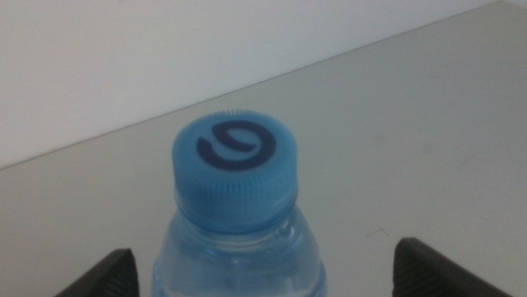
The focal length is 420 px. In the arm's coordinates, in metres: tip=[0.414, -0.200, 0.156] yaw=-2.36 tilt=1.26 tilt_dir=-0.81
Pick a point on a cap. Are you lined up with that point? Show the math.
Cap: pixel (234, 168)
Going straight down, the gripper lands: below the picture
Error right in the picture ≈ -0.012 m
Error up in the picture ≈ 0.201 m
Picture right, in the arm's axes = (cos(yaw), sin(yaw)) = (cos(-2.36), sin(-2.36)) = (-0.710, -0.704)
Picture up, in the arm's axes = (-sin(yaw), cos(yaw)) = (0.704, -0.710)
Move = error right × picture right + error up × picture up = -0.012 × (-0.710, -0.704) + 0.201 × (0.704, -0.710) = (0.150, -0.134) m
New position = tip + move = (0.414, -0.200) + (0.150, -0.134) = (0.564, -0.334) m
Length of the move = √(0.150² + (-0.134)²) = 0.201 m
Lined up (within 0.02 m)? 0.201 ≥ 0.02, so no
